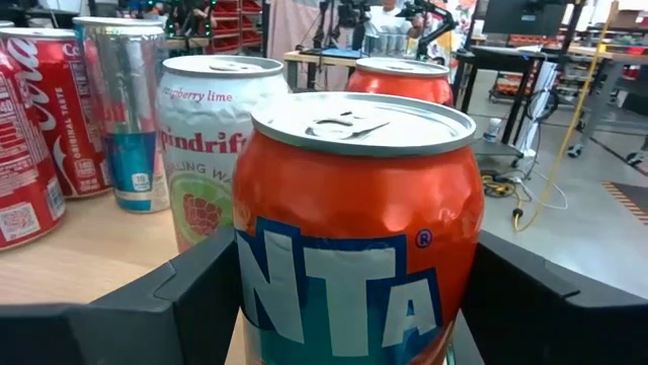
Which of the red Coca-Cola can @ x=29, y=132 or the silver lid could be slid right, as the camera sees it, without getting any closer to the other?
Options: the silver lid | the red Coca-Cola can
the silver lid
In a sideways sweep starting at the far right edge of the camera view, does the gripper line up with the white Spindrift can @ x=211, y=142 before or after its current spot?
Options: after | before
after
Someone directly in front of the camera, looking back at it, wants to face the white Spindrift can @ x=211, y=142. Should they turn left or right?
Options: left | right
right
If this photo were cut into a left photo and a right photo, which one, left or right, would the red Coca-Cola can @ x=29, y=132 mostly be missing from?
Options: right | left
right
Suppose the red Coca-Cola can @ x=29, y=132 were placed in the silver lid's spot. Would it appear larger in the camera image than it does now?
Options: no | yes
yes
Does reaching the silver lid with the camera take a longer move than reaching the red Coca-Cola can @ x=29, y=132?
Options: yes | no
no
